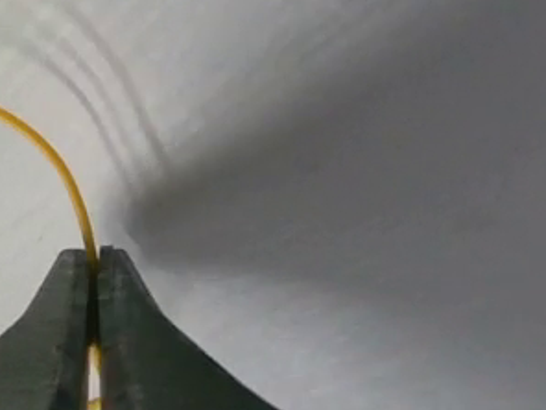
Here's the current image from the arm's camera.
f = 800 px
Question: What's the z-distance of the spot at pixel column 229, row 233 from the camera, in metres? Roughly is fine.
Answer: 0.14 m.

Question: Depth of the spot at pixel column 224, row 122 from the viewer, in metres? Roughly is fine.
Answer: Its depth is about 0.13 m.

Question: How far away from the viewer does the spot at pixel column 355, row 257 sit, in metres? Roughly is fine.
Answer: I'd estimate 0.13 m.

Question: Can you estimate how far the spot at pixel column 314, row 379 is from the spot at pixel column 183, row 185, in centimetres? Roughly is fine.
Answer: 4 cm or so.

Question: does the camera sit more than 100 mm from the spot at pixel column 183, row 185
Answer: yes

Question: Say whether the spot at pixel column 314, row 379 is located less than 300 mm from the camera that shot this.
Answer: yes

